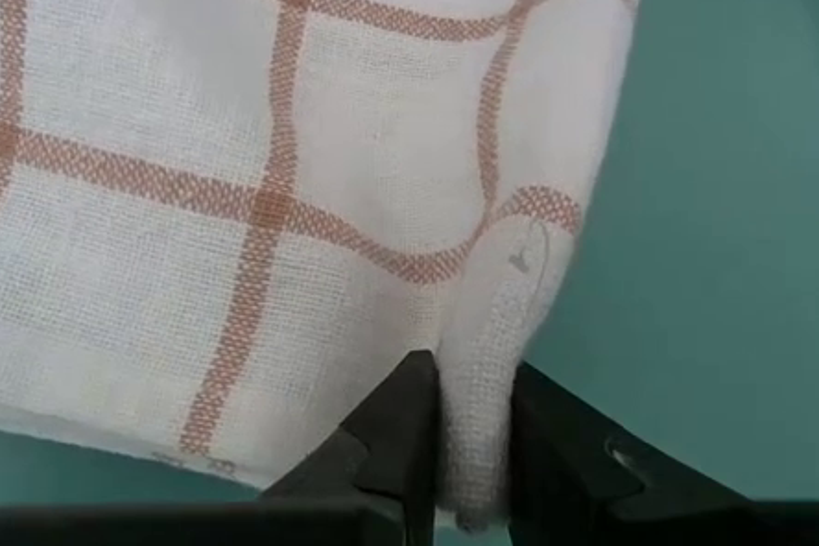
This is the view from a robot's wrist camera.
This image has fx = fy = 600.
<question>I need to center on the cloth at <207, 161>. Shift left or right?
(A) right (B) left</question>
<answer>B</answer>
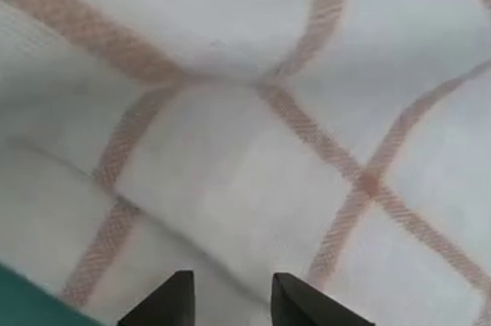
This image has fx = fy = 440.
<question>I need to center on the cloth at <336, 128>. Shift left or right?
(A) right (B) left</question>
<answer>A</answer>
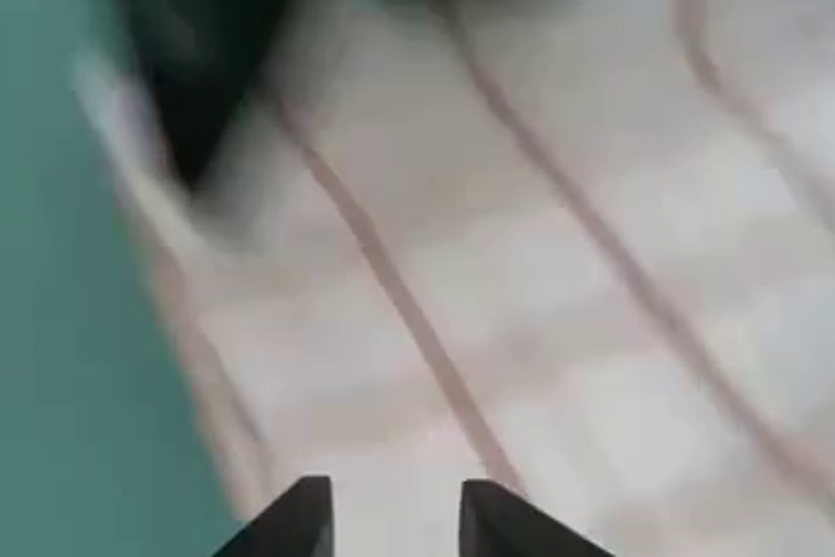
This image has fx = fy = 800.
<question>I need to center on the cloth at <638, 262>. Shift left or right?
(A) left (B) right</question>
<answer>B</answer>
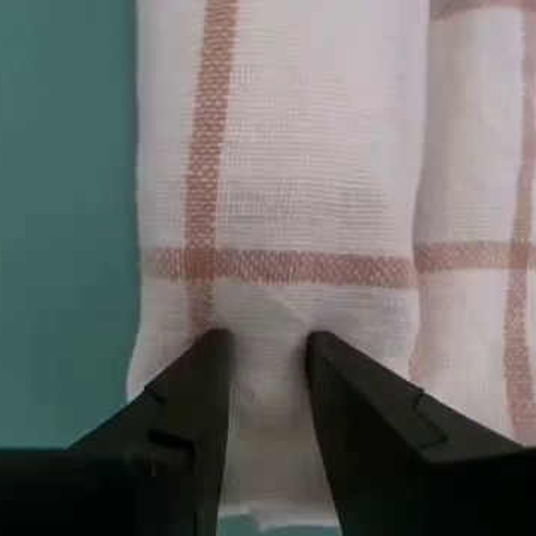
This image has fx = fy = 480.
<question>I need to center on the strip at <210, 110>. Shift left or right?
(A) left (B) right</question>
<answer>A</answer>
